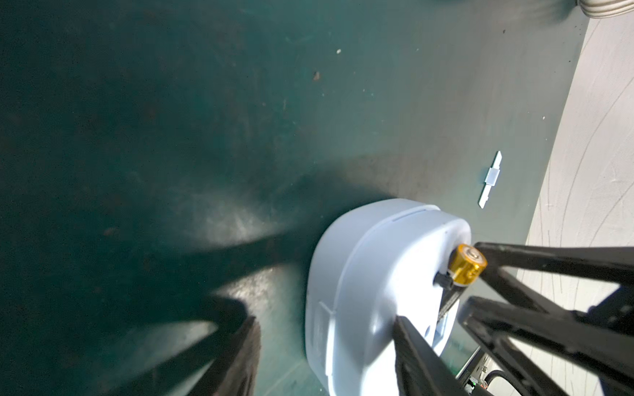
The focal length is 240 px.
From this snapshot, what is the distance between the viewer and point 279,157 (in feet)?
0.286

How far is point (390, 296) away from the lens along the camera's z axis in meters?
0.088

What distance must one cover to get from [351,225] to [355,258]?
1.5 centimetres

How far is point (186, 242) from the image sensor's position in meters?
0.074

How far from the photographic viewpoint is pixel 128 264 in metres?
0.067

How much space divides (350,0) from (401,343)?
0.117 meters

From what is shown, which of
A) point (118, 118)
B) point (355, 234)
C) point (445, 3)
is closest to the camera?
point (118, 118)

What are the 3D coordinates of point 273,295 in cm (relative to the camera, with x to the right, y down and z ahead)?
(-1.8, 3.7, 10.0)

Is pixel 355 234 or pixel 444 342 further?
pixel 444 342

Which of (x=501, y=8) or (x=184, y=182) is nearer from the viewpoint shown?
(x=184, y=182)

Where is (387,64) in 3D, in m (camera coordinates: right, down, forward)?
(0.033, -0.058, 0.110)

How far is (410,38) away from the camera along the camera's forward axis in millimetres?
116

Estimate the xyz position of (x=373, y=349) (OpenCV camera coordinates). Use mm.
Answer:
(20, 51, 87)

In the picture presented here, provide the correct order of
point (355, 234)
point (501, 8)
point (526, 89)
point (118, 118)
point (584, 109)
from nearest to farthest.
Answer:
point (118, 118)
point (355, 234)
point (501, 8)
point (526, 89)
point (584, 109)

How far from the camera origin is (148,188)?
0.214 feet

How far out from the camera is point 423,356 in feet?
0.241

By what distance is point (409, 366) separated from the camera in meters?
0.076

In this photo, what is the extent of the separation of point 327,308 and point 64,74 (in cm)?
9.8

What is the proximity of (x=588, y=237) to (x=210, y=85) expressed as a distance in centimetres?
69.6

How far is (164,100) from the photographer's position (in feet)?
0.207

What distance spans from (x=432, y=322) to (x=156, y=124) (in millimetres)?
133

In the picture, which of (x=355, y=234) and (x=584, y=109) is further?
(x=584, y=109)
